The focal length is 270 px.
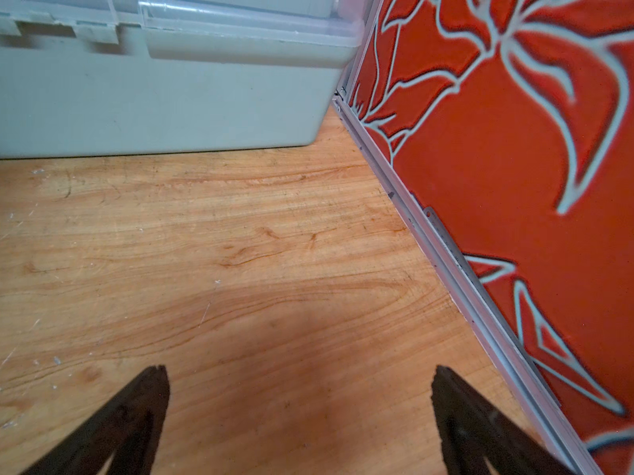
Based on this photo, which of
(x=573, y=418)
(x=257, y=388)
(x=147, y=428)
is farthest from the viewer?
(x=573, y=418)

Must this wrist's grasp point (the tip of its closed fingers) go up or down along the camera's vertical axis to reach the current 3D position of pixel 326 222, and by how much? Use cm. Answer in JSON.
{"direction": "up", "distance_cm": 6.2}

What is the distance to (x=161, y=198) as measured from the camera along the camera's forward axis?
0.732 ft

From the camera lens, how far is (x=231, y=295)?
192mm

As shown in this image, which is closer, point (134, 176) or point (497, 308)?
point (134, 176)

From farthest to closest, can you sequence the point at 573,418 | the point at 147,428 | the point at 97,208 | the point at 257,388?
the point at 573,418 → the point at 97,208 → the point at 257,388 → the point at 147,428

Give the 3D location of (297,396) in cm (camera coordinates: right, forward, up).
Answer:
(-1.3, 16.8, -9.2)

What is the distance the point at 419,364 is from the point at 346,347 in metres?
0.056

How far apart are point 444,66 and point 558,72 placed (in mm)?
116

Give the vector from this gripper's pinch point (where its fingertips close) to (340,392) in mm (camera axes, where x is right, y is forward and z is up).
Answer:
(19, 80, -45)

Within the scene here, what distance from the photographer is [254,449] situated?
0.484 feet

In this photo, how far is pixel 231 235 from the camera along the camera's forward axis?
221 millimetres

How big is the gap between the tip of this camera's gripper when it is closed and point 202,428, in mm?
92

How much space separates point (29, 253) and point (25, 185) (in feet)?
0.212

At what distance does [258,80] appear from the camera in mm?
217

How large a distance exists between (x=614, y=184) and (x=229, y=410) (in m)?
0.301

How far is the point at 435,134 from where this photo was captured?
0.334 m

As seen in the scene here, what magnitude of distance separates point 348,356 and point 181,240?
151 millimetres

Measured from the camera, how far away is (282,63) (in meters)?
0.210

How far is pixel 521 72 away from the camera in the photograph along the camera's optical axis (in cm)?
24.5

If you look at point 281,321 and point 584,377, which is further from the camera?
point 584,377

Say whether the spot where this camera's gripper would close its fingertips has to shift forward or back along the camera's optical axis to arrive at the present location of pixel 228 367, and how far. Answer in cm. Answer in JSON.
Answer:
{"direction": "forward", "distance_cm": 7.0}

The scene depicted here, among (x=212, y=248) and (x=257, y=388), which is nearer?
(x=257, y=388)

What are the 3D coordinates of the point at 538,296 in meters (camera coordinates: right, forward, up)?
(0.206, 0.261, -0.051)

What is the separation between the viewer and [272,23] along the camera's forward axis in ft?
0.618

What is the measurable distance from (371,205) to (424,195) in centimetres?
12.0

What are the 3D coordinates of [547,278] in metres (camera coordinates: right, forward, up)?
(0.206, 0.251, -0.034)
